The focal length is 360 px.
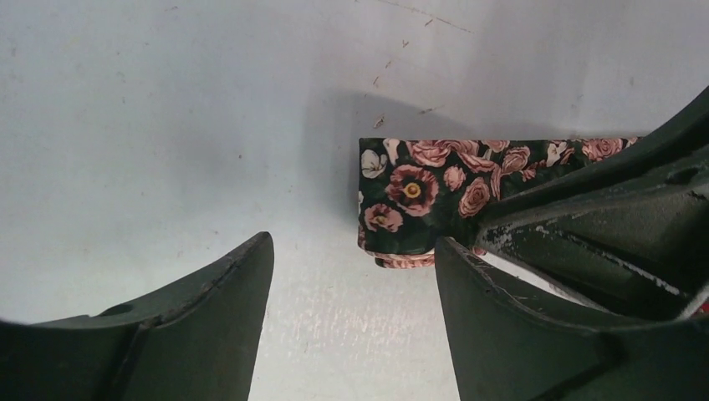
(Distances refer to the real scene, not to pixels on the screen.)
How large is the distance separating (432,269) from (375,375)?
7.2 cm

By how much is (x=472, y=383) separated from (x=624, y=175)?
0.113m

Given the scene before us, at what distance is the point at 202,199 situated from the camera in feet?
0.541

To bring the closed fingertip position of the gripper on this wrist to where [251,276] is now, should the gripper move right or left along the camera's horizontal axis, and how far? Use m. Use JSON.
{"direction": "left", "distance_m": 0.033}

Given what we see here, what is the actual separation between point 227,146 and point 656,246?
18.4 cm

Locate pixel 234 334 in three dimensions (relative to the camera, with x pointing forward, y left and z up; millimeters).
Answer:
(104, 36, -39)

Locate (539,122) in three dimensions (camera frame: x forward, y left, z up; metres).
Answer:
(0.237, -0.121, 0.052)

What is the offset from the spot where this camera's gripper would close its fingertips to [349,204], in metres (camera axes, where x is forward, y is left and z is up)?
(0.043, 0.002, 0.016)

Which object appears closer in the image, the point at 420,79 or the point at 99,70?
the point at 99,70

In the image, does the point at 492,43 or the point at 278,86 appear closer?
the point at 278,86

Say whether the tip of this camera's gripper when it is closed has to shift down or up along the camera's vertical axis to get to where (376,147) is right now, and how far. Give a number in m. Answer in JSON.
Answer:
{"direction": "up", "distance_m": 0.043}

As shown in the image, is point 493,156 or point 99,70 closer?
point 99,70

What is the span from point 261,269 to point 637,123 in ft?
0.990

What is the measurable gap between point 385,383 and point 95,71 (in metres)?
0.217

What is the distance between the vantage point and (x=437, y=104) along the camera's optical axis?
0.205 metres

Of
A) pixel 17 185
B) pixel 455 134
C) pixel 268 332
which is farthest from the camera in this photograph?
pixel 455 134

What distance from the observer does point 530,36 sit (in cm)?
22.5

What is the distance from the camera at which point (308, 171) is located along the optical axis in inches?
7.16

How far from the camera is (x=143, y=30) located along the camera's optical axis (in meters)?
0.148

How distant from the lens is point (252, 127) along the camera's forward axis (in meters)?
0.169

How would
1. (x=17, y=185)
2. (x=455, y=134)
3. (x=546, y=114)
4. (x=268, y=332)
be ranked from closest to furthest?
(x=17, y=185) < (x=268, y=332) < (x=455, y=134) < (x=546, y=114)

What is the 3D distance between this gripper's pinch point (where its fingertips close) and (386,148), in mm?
48

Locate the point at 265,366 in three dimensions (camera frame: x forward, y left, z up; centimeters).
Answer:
(18.7, 4.8, -8.6)

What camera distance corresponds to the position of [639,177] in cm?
14.4

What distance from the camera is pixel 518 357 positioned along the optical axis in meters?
0.073

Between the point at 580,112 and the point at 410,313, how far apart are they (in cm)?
18.3

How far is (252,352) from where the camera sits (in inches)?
4.80
